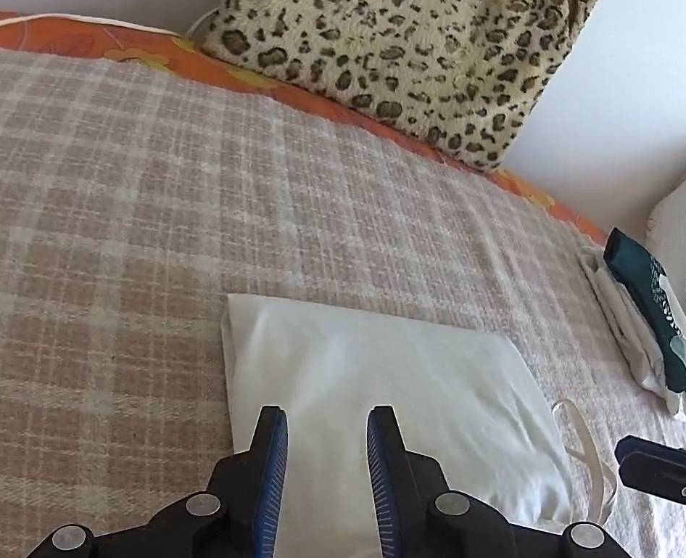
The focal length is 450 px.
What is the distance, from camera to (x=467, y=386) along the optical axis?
0.24 meters

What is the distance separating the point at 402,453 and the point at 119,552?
6.3cm

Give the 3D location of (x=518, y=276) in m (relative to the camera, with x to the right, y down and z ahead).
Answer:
(0.163, -0.003, 0.390)

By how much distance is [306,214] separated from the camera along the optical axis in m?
0.28

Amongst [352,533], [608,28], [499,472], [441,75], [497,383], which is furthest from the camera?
[608,28]

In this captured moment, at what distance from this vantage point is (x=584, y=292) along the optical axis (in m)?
0.47

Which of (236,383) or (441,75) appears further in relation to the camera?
(441,75)

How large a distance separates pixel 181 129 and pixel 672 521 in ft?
1.87

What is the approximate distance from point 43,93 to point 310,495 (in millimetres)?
293

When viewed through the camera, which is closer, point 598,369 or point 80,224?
point 80,224

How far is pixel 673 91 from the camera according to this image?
0.57 m

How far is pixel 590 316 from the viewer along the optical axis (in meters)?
0.44

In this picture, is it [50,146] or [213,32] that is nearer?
[50,146]

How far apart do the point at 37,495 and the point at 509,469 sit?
0.731 feet

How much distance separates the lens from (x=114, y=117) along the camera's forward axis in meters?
0.25

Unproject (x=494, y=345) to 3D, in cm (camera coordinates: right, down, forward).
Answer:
(10.0, 4.2, 27.8)

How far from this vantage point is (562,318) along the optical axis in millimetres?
391

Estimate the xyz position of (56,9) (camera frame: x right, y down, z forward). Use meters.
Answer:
(-0.297, -0.291, 0.334)

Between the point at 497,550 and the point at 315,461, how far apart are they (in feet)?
0.41

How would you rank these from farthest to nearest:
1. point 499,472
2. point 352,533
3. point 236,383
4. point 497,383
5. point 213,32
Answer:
1. point 213,32
2. point 497,383
3. point 499,472
4. point 236,383
5. point 352,533

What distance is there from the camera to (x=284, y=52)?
36.6 centimetres

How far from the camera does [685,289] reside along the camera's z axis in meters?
0.72

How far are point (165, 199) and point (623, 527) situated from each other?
1.346ft
